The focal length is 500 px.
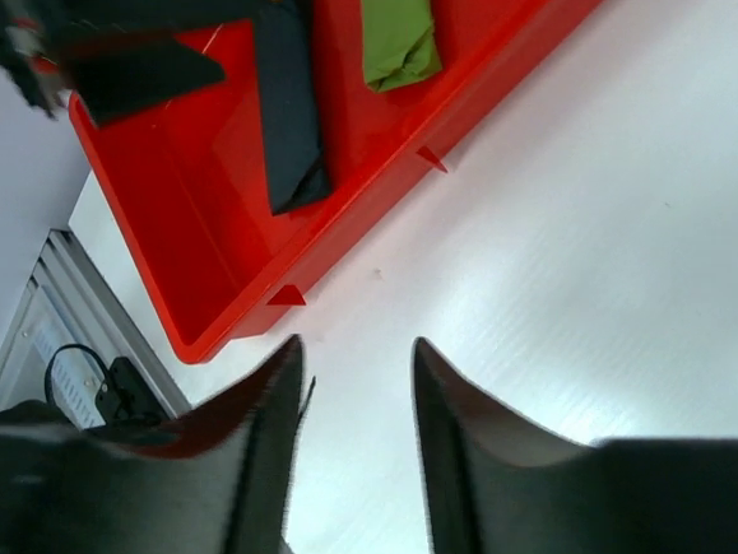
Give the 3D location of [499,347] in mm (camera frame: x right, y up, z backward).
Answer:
(80, -43, -306)

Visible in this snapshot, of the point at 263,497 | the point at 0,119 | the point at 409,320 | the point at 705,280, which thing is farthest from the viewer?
the point at 0,119

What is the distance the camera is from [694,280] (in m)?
0.25

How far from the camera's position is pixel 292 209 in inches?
14.89

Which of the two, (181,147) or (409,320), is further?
(181,147)

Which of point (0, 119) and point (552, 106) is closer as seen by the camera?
point (552, 106)

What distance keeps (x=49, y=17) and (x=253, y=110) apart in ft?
0.88

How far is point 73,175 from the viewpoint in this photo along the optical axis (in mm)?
583

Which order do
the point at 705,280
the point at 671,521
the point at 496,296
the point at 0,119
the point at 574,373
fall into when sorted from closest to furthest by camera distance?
1. the point at 671,521
2. the point at 705,280
3. the point at 574,373
4. the point at 496,296
5. the point at 0,119

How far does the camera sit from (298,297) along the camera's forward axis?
1.211ft

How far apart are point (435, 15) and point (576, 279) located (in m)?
0.20

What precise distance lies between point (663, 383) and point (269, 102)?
32.1cm

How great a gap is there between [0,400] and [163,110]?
1.547 ft

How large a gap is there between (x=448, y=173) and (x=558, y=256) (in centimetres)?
8.9

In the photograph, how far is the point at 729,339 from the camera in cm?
24.4

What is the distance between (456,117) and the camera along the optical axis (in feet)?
0.94

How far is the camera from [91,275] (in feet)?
1.83

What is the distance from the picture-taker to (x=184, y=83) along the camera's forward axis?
10.90 inches

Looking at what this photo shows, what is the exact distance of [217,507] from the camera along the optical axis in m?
0.06

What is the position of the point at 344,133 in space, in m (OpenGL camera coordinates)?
(-0.018, 0.106, -0.371)

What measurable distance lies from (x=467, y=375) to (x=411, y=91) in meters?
0.19

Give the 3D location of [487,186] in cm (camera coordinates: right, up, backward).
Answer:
(7.4, 5.6, -31.3)
